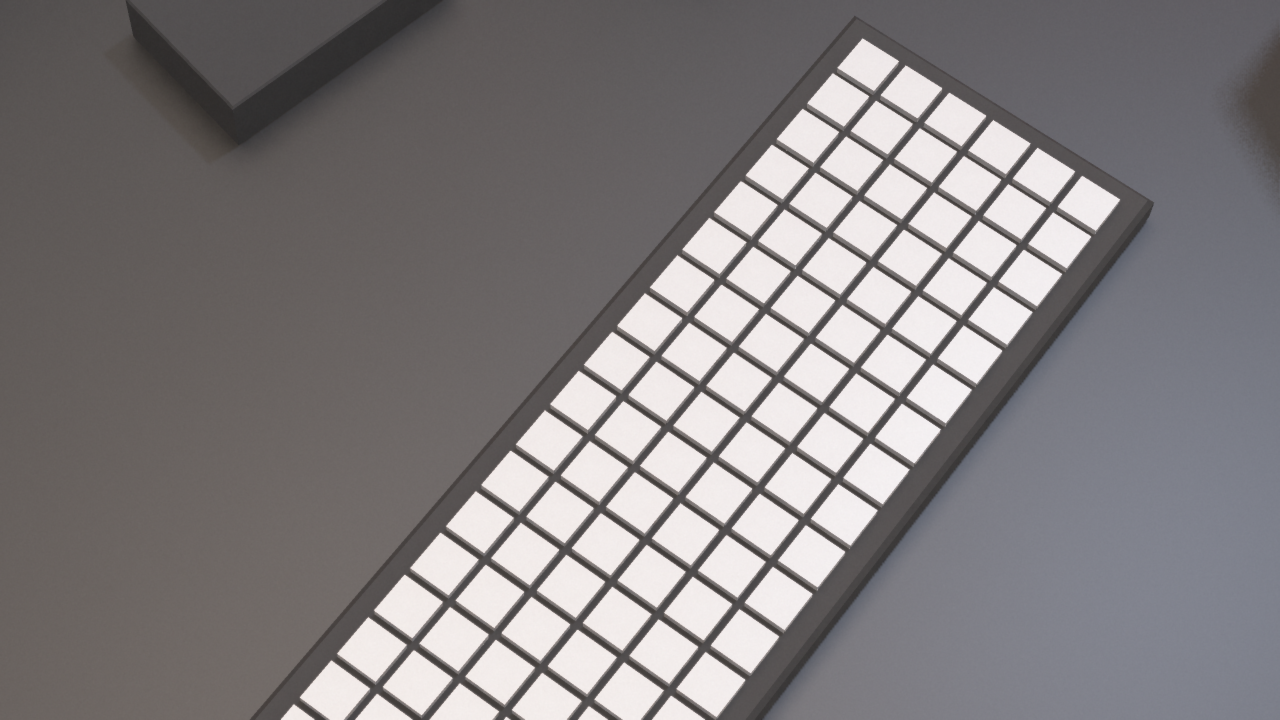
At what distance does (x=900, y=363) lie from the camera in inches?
40.51

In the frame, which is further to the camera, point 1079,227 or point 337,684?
point 1079,227

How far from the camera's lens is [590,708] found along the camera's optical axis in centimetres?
96.8

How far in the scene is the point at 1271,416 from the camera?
104.3 cm

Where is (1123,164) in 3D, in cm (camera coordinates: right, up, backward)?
(17.6, 7.1, -108.8)

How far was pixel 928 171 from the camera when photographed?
3.492 feet

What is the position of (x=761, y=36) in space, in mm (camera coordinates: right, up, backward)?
(45, 120, -1109)

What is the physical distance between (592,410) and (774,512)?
0.071 meters

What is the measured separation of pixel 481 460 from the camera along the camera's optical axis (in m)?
1.010

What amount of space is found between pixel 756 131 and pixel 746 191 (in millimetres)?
28

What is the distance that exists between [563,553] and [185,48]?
0.767 feet

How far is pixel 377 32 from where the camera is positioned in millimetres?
1093

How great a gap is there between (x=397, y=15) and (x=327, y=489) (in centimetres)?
18.7

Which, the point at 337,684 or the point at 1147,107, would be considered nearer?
the point at 337,684

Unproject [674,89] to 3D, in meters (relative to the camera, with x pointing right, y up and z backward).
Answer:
(0.013, 0.099, -1.097)

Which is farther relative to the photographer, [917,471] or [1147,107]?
[1147,107]

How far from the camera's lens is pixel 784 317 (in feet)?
3.399

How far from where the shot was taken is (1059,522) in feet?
3.353

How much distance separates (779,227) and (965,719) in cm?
18.6

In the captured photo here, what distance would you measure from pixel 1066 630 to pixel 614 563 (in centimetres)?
15.4

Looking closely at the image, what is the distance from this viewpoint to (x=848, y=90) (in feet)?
3.540
